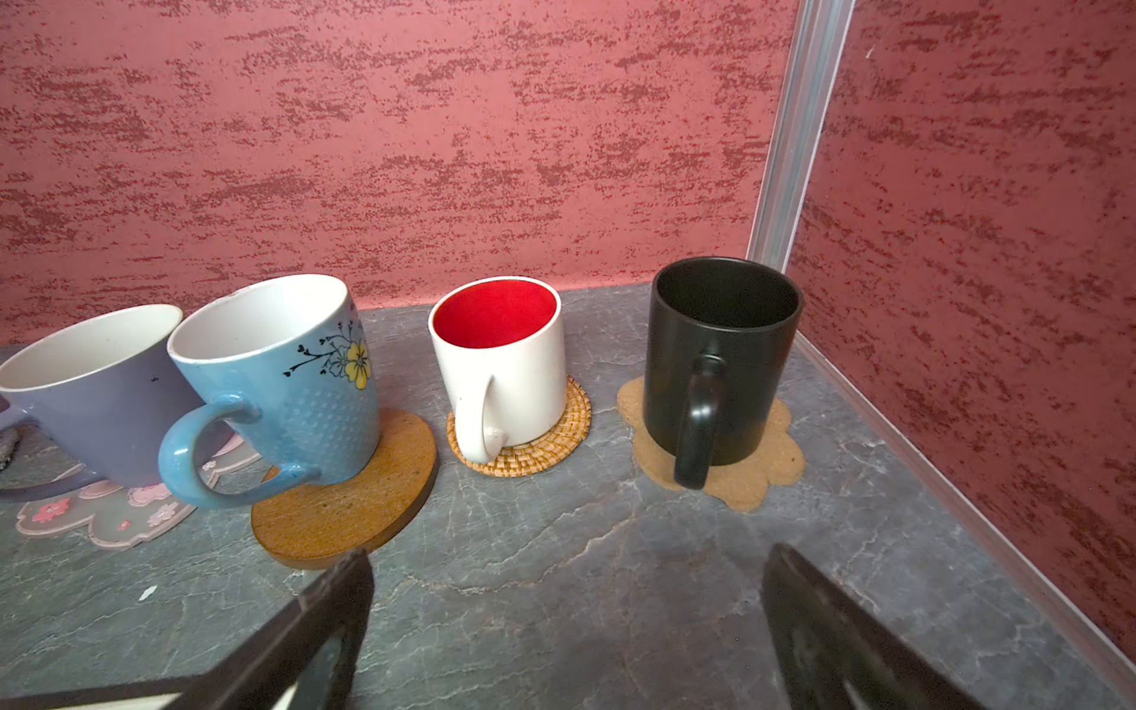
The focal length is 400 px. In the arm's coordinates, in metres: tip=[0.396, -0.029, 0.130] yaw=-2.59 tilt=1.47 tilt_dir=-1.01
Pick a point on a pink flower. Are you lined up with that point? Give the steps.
Pink flower: at (111, 510)
Spot straight below the gripper: below the picture
Error right in the picture: about -0.298 m
Error up in the picture: about 0.108 m
Picture right, in the arm's axes = (cos(yaw), sin(yaw)) = (cos(-2.59), sin(-2.59)) = (-0.852, -0.524)
Picture up, in the arm's axes = (-sin(yaw), cos(yaw)) = (0.524, -0.852)
Move = error right * picture right + error up * picture up = -0.298 * (-0.852, -0.524) + 0.108 * (0.524, -0.852) = (0.310, 0.064) m
Goal = tip + move = (0.396, -0.029) + (0.310, 0.064) = (0.706, 0.035) m
Length of the move = sqrt(0.310^2 + 0.064^2) = 0.317 m
Lined up (within 0.02 m)? 0.317 >= 0.02, so no
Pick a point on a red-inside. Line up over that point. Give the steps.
Red-inside: at (503, 362)
Spot straight below the gripper: below the picture
Error right in the picture: about -0.036 m
Error up in the picture: about 0.134 m
Picture right, in the arm's axes = (cos(yaw), sin(yaw)) = (cos(-2.59), sin(-2.59)) = (-0.852, -0.524)
Picture up, in the arm's axes = (-sin(yaw), cos(yaw)) = (0.524, -0.852)
Move = error right * picture right + error up * picture up = -0.036 * (-0.852, -0.524) + 0.134 * (0.524, -0.852) = (0.101, -0.095) m
Goal = tip + move = (0.396, -0.029) + (0.101, -0.095) = (0.497, -0.124) m
Length of the move = sqrt(0.101^2 + (-0.095)^2) = 0.139 m
Lined up before moving (within 0.02 m)? 0.139 >= 0.02, so no
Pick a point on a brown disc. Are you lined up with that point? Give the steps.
Brown disc: at (344, 510)
Spot straight below the gripper: below the picture
Error right in the picture: about -0.138 m
Error up in the picture: about 0.098 m
Picture right, in the arm's axes = (cos(yaw), sin(yaw)) = (cos(-2.59), sin(-2.59)) = (-0.852, -0.524)
Picture up, in the arm's axes = (-sin(yaw), cos(yaw)) = (0.524, -0.852)
Move = error right * picture right + error up * picture up = -0.138 * (-0.852, -0.524) + 0.098 * (0.524, -0.852) = (0.169, -0.011) m
Goal = tip + move = (0.396, -0.029) + (0.169, -0.011) = (0.565, -0.040) m
Length of the move = sqrt(0.169^2 + (-0.011)^2) = 0.169 m
Lined up (within 0.02 m)? 0.169 >= 0.02, so no
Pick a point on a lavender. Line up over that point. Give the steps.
Lavender: at (98, 394)
Spot straight below the gripper: below the picture
Error right in the picture: about -0.266 m
Error up in the picture: about 0.123 m
Picture right, in the arm's axes = (cos(yaw), sin(yaw)) = (cos(-2.59), sin(-2.59)) = (-0.852, -0.524)
Picture up, in the arm's axes = (-sin(yaw), cos(yaw)) = (0.524, -0.852)
Move = error right * picture right + error up * picture up = -0.266 * (-0.852, -0.524) + 0.123 * (0.524, -0.852) = (0.291, 0.035) m
Goal = tip + move = (0.396, -0.029) + (0.291, 0.035) = (0.687, 0.006) m
Length of the move = sqrt(0.291^2 + 0.035^2) = 0.293 m
Lined up before moving (within 0.02 m)? 0.293 >= 0.02, so no
